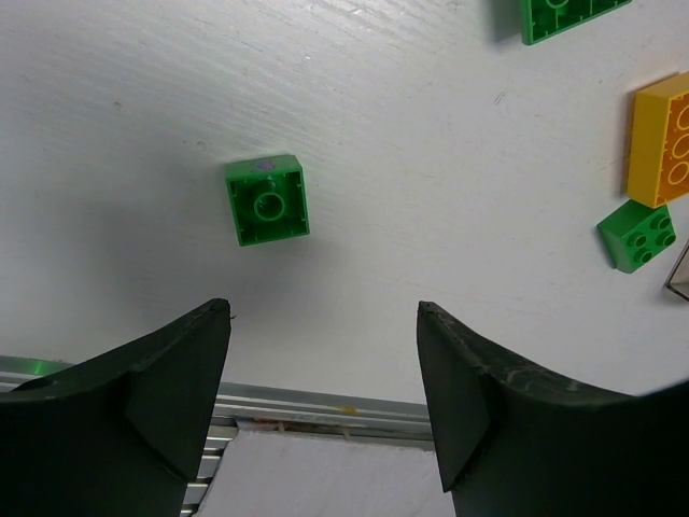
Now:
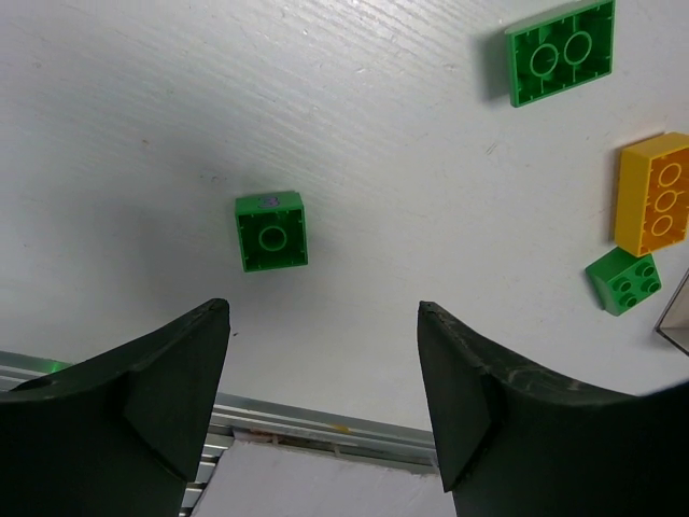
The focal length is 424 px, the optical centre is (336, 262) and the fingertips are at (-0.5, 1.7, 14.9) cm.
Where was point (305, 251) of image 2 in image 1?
[305, 219]
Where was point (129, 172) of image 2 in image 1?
[102, 141]
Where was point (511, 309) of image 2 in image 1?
[522, 273]
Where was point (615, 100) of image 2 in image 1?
[629, 38]
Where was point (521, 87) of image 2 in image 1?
[534, 22]
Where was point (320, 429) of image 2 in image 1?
[327, 412]
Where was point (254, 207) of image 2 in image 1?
[247, 172]
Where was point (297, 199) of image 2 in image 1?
[294, 161]
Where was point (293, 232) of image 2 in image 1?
[291, 199]
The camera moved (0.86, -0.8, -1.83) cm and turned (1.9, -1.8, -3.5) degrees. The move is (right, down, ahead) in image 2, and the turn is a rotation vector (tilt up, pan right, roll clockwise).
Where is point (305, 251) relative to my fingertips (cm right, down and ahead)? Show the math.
Same point in image 1: (305, 219)
Lens distortion: small
Without the rotation = (305, 219) rotated by (-1.9, 1.8, 3.5) degrees = (321, 232)
Shift in y = 232 - 251 = -19 px
Pixels from centre = 232 - 262 = -30 px
Depth = (focal length * move down - pixels from centre * move ahead) / shift = (424 * (-0.8) - (-30) * (-1.83)) / (-19) = (-339.2 - 54.9) / (-19) = -394.1 / (-19) = 20.7 cm
Right of the camera = (x - centre x) * depth / focal length = (305 - 336) * 20.7 / 424 = -1.5 cm
Down from the camera = (y - centre y) * depth / focal length = (251 - 262) * 20.7 / 424 = -0.5 cm
From the fingertips = (right, down, depth) - fingertips = (-1.5, -0.5, 20.7) - (-0.5, 1.7, 14.9) = (-1.0, -2.2, 5.8) cm
If I closed now, would that point be between the fingertips? no
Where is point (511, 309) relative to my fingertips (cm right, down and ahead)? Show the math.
Same point in image 1: (522, 273)
Lens distortion: small
Without the rotation = (522, 273) rotated by (-1.9, 1.8, 3.5) degrees = (537, 299)
Shift in x = 537 - 511 = 26 px
Pixels from centre = 537 - 336 = 201 px
Depth = (focal length * move right - pixels from centre * move ahead) / shift = (424 * 0.86 - 201 * (-1.83)) / 26 = (364.64 - (-367.83)) / 26 = 732.47 / 26 = 28.2 cm
Right of the camera ≈ 11.8 cm
Down from the camera ≈ 3.1 cm
From the fingertips = (right, down, depth) - fingertips = (11.8, 3.1, 28.2) - (-0.5, 1.7, 14.9) = (12.3, 1.4, 13.3) cm
If I closed now, would that point be between the fingertips? no
